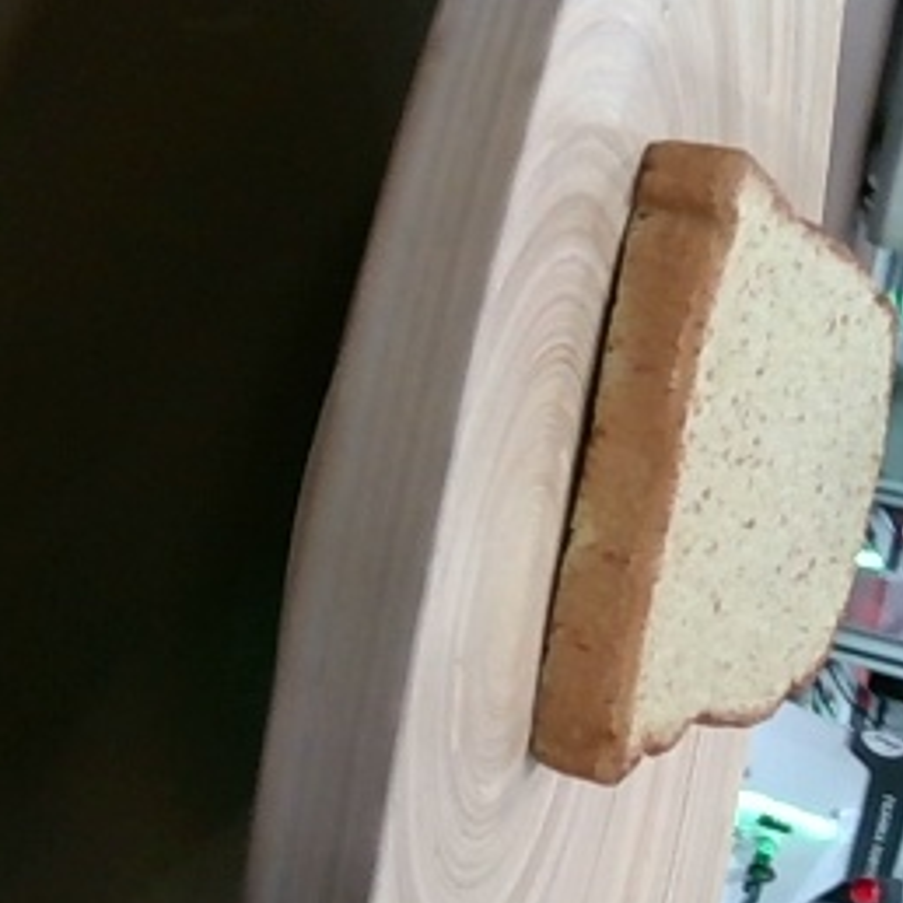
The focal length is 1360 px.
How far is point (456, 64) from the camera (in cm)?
9.9
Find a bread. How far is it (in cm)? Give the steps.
Location: (733, 442)
Edges: (674, 739), (782, 200)
Apparent span = √((782 - 674)² + (739 - 200)²) = 550 px
Actual span ≈ 7.3 cm
Depth = focal length × actual span / apparent span = 1360 × 7.3 / 550 = 18.1 cm
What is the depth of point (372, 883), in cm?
9.1
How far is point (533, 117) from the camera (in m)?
0.097
